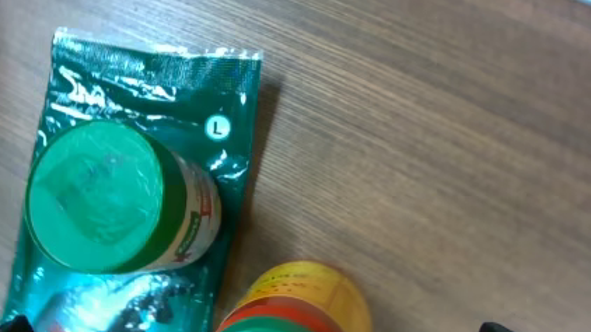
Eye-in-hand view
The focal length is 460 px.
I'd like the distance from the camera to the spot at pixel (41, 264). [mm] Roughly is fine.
261 mm
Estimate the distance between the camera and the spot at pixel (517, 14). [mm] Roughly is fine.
268 mm
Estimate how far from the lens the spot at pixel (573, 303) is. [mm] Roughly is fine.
241 mm
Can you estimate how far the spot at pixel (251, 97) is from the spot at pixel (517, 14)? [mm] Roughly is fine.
156 mm
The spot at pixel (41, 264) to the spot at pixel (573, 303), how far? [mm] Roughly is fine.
296 mm
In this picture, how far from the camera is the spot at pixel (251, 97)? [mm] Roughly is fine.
260 mm
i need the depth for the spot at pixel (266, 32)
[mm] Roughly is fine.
284 mm
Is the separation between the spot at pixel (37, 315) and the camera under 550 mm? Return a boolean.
True
